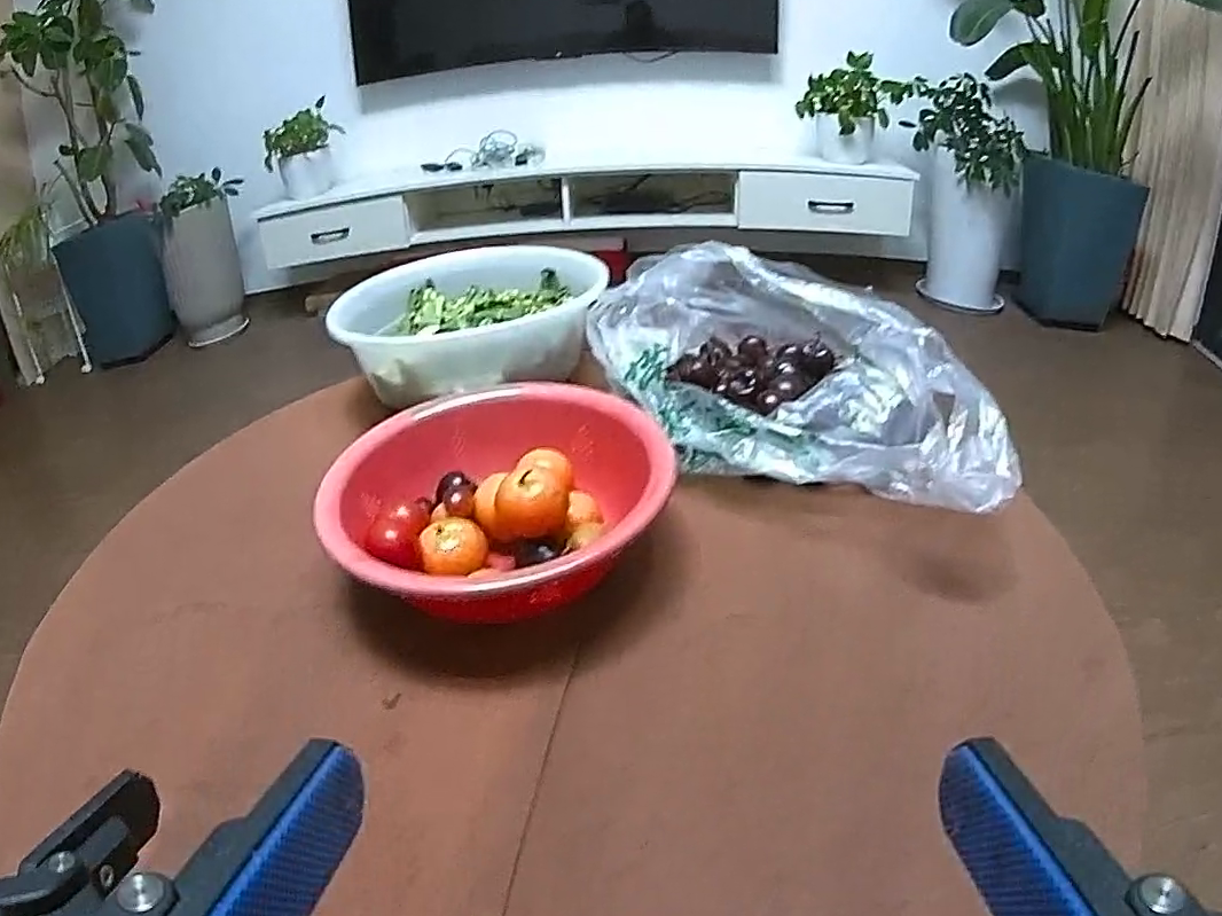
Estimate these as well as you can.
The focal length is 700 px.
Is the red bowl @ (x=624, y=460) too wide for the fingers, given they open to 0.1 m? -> yep
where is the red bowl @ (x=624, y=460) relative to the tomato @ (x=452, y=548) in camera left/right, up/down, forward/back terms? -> 0.088 m right; 0.051 m up; 0.048 m forward
